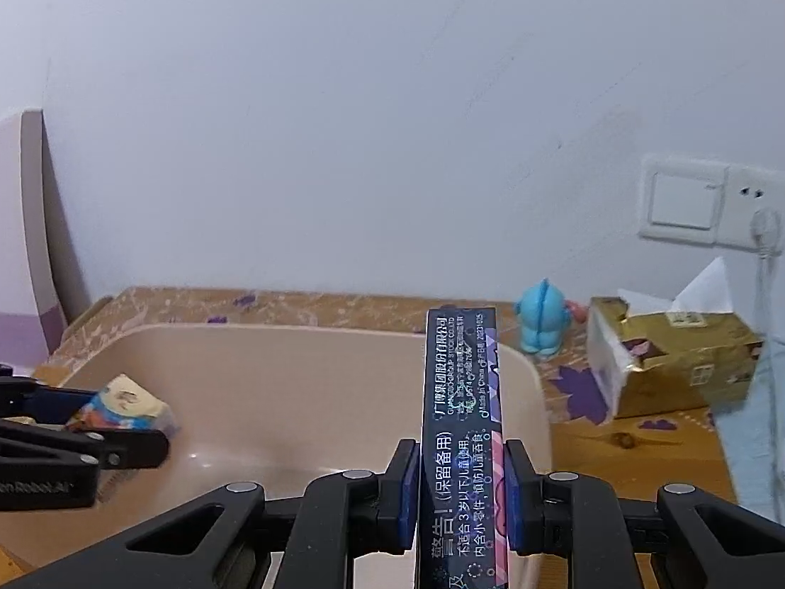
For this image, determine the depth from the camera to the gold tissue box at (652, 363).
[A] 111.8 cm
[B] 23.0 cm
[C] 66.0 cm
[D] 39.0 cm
[D]
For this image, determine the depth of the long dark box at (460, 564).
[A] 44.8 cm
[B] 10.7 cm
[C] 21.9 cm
[B]
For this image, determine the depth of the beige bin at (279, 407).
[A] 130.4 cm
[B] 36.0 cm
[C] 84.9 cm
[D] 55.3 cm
[B]
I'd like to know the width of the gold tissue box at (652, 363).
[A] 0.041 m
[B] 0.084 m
[B]
